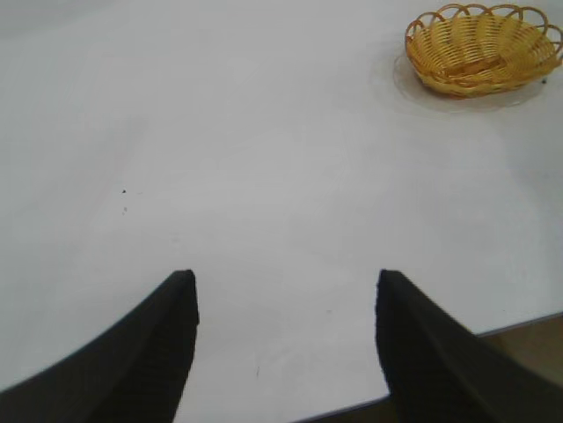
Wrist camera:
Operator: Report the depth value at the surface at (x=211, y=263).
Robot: Approximately 37.5 cm.
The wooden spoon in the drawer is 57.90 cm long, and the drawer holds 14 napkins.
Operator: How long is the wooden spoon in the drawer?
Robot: The wooden spoon in the drawer is 57.90 cm long.
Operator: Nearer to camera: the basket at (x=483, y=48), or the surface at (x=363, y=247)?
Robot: The surface at (x=363, y=247).
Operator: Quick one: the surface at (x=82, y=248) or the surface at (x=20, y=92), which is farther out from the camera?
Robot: The surface at (x=20, y=92).
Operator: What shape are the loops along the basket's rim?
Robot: Rounded arches
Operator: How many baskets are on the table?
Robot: One basket
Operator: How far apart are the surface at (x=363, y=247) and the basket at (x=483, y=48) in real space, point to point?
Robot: Approximately 27.6 cm.
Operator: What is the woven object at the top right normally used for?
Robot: It is normally used for holding small items such as bread or fruit.
